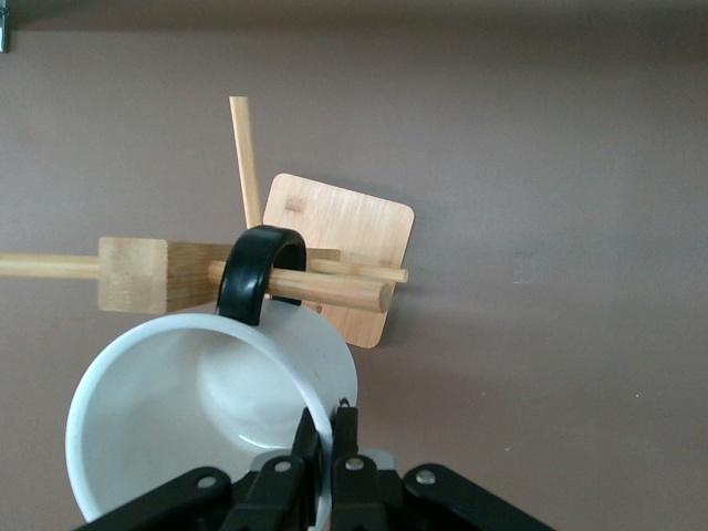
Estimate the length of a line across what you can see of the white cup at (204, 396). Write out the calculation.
Real size ~ 10.8 cm
Endpoints: (66, 435), (349, 356)
Size in pixels = sqrt((349 - 66)**2 + (435 - 356)**2) = 294 px
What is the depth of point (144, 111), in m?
0.50
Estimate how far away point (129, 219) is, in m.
0.51
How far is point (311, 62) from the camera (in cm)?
47.5
